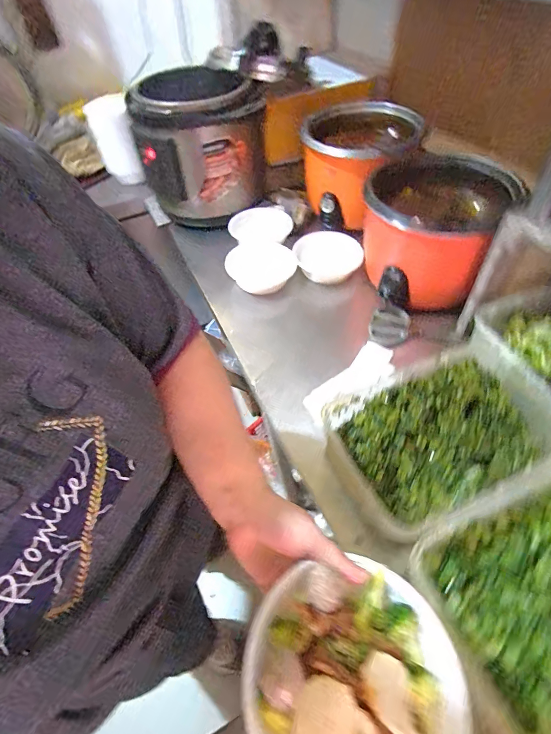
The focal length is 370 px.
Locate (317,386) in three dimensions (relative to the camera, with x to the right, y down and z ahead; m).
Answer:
(0.079, 0.038, 0.703)

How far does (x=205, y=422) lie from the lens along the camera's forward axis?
0.377m

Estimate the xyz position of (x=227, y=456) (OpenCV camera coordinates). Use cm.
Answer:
(-4.6, 8.7, 36.0)

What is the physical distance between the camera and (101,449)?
25.0 centimetres

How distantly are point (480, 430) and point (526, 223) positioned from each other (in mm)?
307

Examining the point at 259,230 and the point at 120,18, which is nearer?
the point at 259,230

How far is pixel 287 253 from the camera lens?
874mm

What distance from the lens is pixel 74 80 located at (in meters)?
1.311

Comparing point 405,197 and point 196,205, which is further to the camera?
point 196,205

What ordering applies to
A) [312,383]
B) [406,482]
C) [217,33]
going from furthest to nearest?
[217,33] → [312,383] → [406,482]

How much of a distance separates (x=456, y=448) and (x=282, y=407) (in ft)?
0.932

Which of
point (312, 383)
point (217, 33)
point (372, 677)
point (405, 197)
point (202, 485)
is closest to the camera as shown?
point (372, 677)

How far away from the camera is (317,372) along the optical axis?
2.433 feet

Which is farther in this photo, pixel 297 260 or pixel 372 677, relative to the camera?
pixel 297 260

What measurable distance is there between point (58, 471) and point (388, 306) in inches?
27.61

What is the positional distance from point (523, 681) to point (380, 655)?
8.73 inches

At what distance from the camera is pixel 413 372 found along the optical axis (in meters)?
0.620

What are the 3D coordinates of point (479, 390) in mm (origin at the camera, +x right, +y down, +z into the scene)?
(317, 36, 580)

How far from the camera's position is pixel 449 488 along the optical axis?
505 millimetres

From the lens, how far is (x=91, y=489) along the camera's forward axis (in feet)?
0.804

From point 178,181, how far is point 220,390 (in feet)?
2.295

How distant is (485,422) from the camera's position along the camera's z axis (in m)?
0.570

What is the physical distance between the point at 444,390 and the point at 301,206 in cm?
62.1
